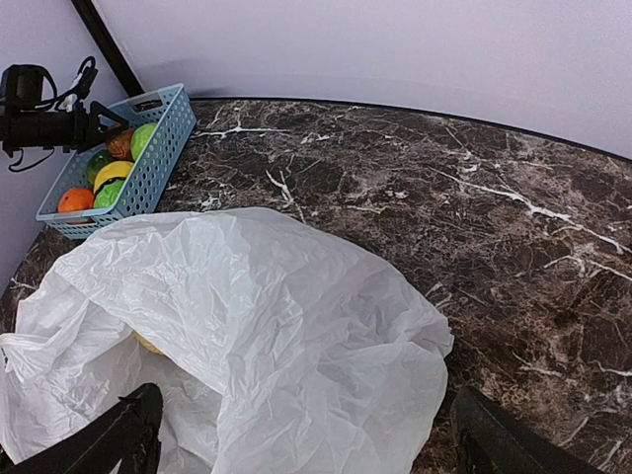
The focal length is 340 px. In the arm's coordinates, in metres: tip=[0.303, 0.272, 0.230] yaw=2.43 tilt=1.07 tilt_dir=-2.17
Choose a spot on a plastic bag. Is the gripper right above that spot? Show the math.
Plastic bag: at (303, 365)
Where the gripper would land: (334, 421)
Offset right in the image ≈ -0.012 m
Offset up in the image ≈ 0.026 m
Image right, in the arm's axes = (cos(yaw), sin(yaw)) = (cos(2.43), sin(2.43)) = (-0.757, 0.653)
Image up, in the arm's axes = (-sin(yaw), cos(yaw)) = (-0.653, -0.757)
Move = offset right × image right + offset up × image up = -0.012 × (-0.757, 0.653) + 0.026 × (-0.653, -0.757) = (-0.008, -0.028) m
New position = tip + move = (0.303, 0.272) + (-0.008, -0.028) = (0.295, 0.244) m
Length of the move = √((-0.008)² + (-0.028)²) = 0.029 m
Lined up (within 0.02 m)? 0.029 ≥ 0.02, so no
